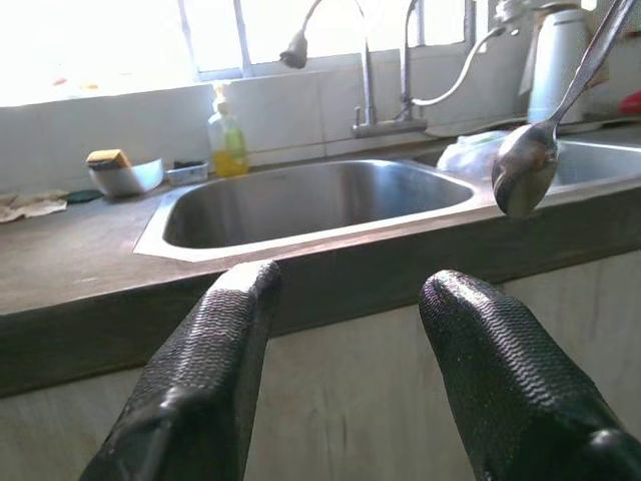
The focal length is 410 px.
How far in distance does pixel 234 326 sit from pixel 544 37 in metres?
1.05

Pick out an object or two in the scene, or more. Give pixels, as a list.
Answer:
- metal spoon (527, 170)

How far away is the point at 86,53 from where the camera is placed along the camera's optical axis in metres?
0.91

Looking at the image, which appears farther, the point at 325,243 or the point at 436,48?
the point at 436,48

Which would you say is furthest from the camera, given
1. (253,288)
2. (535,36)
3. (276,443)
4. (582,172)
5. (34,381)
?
(535,36)

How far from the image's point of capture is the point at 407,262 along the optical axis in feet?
1.37

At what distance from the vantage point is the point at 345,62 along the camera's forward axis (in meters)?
0.95

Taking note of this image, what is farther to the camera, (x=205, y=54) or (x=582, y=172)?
(x=205, y=54)

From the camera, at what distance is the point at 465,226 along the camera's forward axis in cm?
42.3

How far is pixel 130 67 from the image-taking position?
923 mm

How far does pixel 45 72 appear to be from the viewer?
909 mm

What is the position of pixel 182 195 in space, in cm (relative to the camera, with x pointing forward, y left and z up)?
(72.9, 25.0, 7.7)

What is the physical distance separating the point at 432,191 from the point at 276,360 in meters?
0.41

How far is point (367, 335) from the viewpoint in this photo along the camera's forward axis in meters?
0.46

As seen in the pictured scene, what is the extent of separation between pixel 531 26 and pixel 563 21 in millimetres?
117

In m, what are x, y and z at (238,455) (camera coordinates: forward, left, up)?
(0.064, 0.013, -0.034)

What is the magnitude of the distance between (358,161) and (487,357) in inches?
32.24

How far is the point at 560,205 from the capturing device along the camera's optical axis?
447 millimetres
